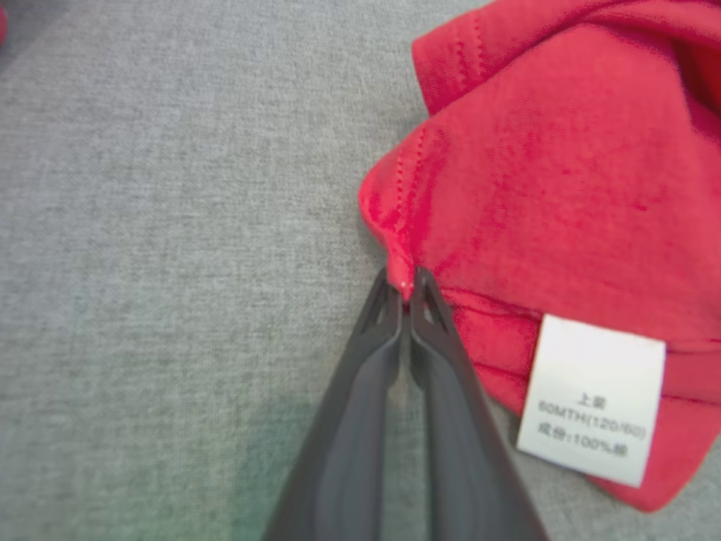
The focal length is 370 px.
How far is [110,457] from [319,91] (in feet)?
0.375

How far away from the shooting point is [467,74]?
9.3 centimetres

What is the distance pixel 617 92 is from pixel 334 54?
0.096 meters

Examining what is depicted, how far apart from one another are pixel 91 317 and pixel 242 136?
2.42 inches

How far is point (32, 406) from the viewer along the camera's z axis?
3.07 inches

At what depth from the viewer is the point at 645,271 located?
0.079 meters

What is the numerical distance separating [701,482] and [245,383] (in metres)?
0.123

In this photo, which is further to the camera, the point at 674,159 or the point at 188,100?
the point at 188,100

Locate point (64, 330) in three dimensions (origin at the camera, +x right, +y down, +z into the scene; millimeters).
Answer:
(-65, 13, 84)

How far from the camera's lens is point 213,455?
3.10 inches

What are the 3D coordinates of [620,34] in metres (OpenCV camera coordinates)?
(0.062, -0.056, 0.079)

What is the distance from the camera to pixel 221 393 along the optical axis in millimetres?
83

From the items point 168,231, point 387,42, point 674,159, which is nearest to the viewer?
point 674,159

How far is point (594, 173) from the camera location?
0.265 feet

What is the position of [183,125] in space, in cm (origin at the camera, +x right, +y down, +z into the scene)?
(-5.2, -4.2, 11.0)

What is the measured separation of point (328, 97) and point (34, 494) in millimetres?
124

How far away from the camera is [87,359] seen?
8.3cm

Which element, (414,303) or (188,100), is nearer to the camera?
(414,303)

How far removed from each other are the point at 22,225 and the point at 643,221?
14.7 cm

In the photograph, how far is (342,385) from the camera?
0.221 ft

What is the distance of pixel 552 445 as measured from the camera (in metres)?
0.080

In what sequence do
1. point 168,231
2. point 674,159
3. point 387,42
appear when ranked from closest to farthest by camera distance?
1. point 674,159
2. point 168,231
3. point 387,42

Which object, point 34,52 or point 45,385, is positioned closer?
point 45,385
